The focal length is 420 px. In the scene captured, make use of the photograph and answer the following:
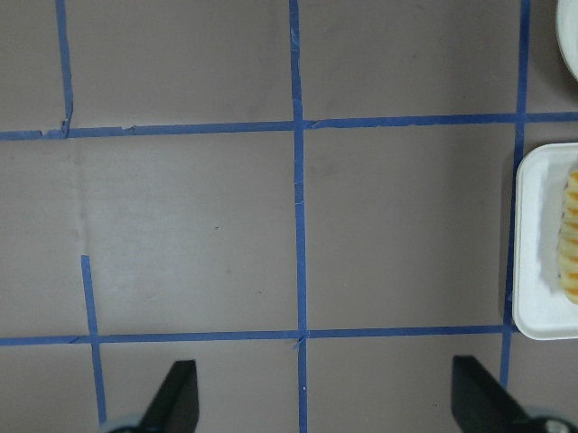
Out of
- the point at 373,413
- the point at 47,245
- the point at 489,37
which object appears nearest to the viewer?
the point at 489,37

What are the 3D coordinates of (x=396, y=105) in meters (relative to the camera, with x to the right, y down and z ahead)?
(0.112, -0.119, 0.448)

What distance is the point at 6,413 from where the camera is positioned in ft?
1.68

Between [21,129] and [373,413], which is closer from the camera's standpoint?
[21,129]

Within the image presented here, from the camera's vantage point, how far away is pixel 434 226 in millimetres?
469

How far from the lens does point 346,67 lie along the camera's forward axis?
1.452 ft

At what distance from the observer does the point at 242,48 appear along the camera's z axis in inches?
17.35

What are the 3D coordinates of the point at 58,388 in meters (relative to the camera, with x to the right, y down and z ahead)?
(-0.282, 0.209, 0.507)

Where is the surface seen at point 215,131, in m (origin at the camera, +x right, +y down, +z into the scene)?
(-0.082, -0.092, 0.455)

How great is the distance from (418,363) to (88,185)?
1.409 feet

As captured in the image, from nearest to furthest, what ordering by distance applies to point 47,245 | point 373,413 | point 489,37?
point 489,37
point 47,245
point 373,413

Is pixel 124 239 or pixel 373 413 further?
pixel 373 413

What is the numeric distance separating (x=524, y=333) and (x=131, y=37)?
0.54m

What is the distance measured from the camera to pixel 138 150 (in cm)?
45.8

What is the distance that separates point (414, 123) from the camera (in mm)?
451

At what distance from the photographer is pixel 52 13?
0.44 meters

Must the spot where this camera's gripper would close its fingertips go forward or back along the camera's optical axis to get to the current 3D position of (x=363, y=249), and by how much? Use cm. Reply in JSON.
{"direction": "forward", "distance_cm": 31.4}

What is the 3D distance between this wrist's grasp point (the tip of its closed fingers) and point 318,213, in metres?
0.32

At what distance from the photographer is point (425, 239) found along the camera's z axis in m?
0.47

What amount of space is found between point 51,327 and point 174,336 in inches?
5.72

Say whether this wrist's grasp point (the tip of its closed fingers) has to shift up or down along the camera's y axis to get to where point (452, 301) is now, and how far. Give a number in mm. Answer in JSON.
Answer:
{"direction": "down", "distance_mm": 41}

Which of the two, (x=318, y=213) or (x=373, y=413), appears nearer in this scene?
(x=318, y=213)

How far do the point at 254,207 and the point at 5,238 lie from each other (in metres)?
0.29

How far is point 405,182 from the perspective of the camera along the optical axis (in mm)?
462

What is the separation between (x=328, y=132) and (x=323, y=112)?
0.02 metres

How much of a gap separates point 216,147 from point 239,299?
0.573 ft

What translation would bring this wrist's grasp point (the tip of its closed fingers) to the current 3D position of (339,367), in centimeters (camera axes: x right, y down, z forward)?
(4.5, 12.2, 33.8)
